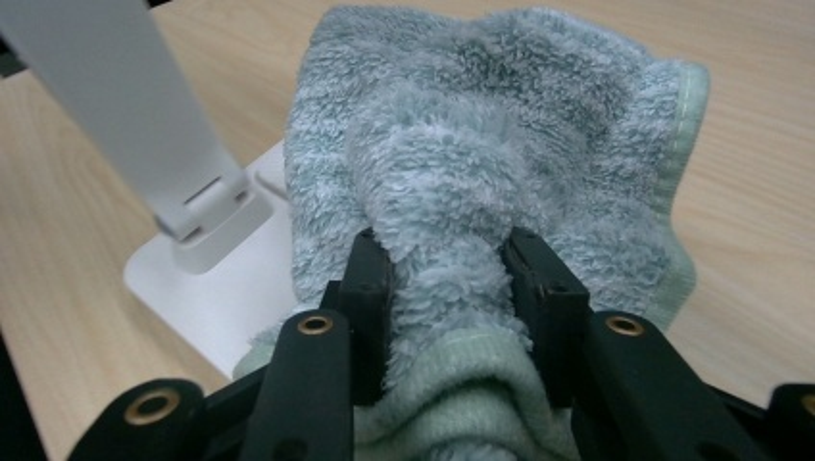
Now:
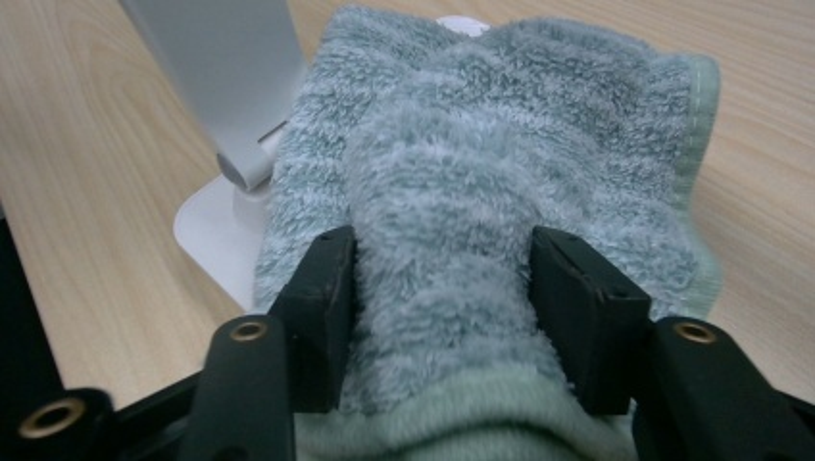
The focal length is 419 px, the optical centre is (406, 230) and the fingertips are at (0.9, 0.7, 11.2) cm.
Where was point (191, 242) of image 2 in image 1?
[139, 286]
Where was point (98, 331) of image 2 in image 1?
[62, 364]
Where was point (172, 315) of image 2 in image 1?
[124, 347]
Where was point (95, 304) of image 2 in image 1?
[59, 343]
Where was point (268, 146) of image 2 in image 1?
[193, 206]
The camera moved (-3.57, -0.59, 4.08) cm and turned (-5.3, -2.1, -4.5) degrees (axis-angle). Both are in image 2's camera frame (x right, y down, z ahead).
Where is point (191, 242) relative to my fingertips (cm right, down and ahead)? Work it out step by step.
In image 1: (139, 286)
Lens distortion: small
Without the rotation = (139, 286) rotated by (5.3, 2.1, 4.5) degrees = (160, 226)
Parallax in x = 160 - 191 = -31 px
Pixels from centre = 160 - 406 = -246 px
Depth = (focal length * move right - pixels from centre * move ahead) / parallax = (419 * (-3.57) - (-246) * 4.08) / (-31) = (-1495.83 - (-1003.68)) / (-31) = -492.15 / (-31) = 15.9 cm
Right of the camera = (x - centre x) * depth / focal length = (191 - 406) * 15.9 / 419 = -8.2 cm
Down from the camera = (y - centre y) * depth / focal length = (242 - 230) * 15.9 / 419 = 0.5 cm
Offset = (right, down, depth) - fingertips = (-8.2, 0.5, 15.9) - (0.9, 0.7, 11.2) = (-9.1, -0.2, 4.7) cm
Would closing now pinch that exact spot? no
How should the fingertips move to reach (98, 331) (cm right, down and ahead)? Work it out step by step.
In image 1: (62, 364)
Lens distortion: small
Without the rotation = (62, 364) rotated by (5.3, 2.1, 4.5) degrees = (86, 294)
Parallax in y = 294 - 331 = -37 px
Pixels from centre = 294 - 230 = 64 px
Depth = (focal length * move down - pixels from centre * move ahead) / parallax = (419 * (-0.59) - 64 * 4.08) / (-37) = (-247.21 - 261.12) / (-37) = -508.33 / (-37) = 13.7 cm
Right of the camera: about -10.2 cm
Down from the camera: about 3.4 cm
Offset = (right, down, depth) - fingertips = (-10.2, 3.4, 13.7) - (0.9, 0.7, 11.2) = (-11.1, 2.7, 2.5) cm
Would closing now pinch that exact spot? no
